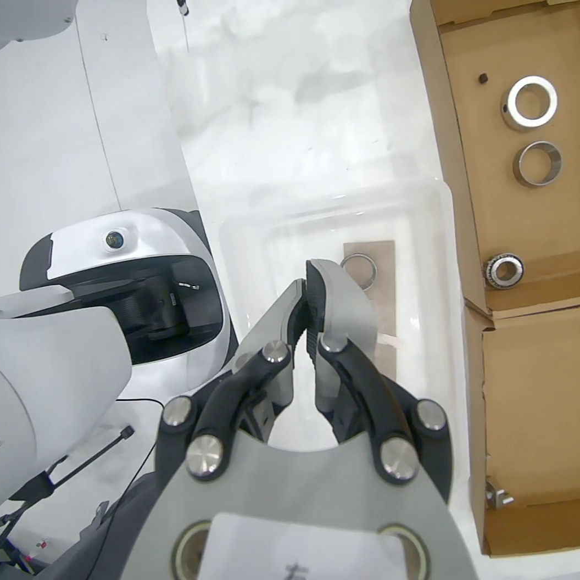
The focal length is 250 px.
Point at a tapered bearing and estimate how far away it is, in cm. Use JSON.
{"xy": [505, 271], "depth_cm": 28.6}
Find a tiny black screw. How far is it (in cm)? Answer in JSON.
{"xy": [483, 78], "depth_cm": 25.1}
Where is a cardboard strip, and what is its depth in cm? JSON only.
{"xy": [386, 330], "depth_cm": 32.4}
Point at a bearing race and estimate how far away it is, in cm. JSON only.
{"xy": [540, 163], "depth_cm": 26.2}
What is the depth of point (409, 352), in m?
0.327
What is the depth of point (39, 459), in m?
0.288
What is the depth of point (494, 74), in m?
0.252
